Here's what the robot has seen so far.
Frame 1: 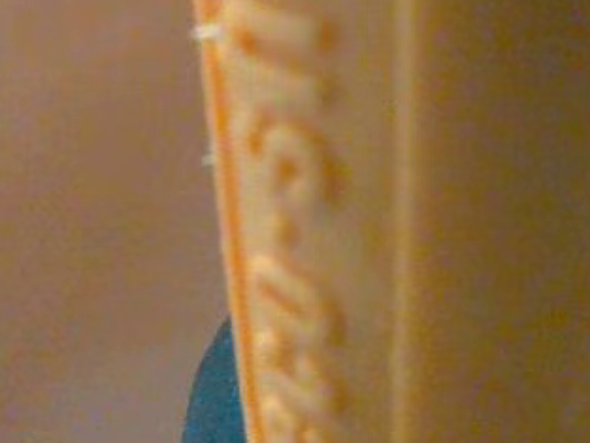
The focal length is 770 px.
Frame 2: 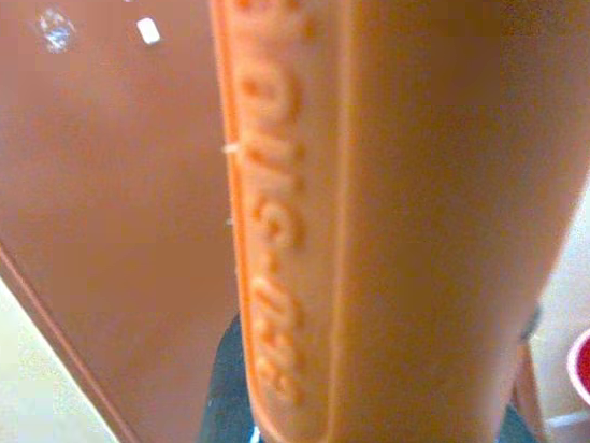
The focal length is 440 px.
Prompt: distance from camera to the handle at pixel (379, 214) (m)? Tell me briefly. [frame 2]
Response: 0.050m, roughly.

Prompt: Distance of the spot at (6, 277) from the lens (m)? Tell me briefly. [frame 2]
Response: Maybe 0.826m.

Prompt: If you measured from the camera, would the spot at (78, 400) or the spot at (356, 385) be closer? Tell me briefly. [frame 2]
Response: the spot at (356, 385)

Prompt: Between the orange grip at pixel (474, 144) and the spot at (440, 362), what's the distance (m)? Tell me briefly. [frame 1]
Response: That's roughly 0.018m.

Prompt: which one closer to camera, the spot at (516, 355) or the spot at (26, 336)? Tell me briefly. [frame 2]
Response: That's the spot at (516, 355).

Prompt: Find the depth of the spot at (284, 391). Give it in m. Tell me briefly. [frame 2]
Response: Its depth is about 0.067m.

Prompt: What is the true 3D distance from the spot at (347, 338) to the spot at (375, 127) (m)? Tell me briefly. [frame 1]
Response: Roughly 0.018m.

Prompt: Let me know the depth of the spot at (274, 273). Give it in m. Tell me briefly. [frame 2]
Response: It's about 0.061m away.

